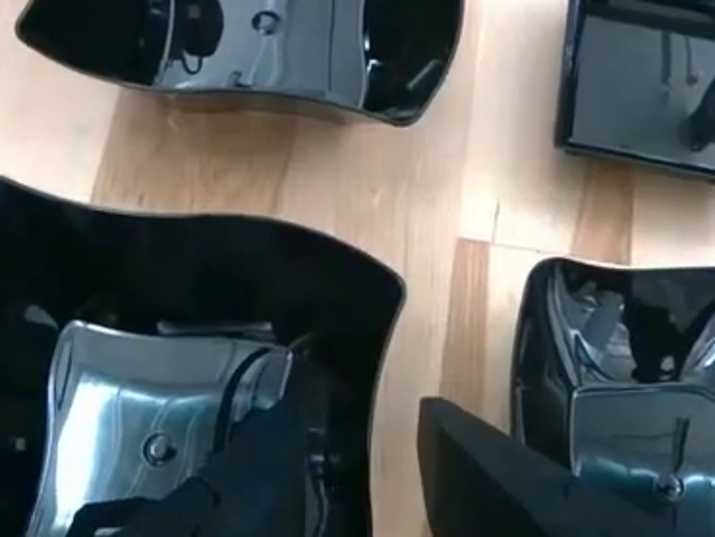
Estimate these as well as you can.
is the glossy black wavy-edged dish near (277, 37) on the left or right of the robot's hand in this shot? Left
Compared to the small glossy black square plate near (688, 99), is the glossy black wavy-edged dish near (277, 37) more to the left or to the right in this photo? Left
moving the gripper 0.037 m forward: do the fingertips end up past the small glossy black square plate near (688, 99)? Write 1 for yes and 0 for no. 0
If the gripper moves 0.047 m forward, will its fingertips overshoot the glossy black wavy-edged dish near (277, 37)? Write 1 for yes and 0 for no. 0
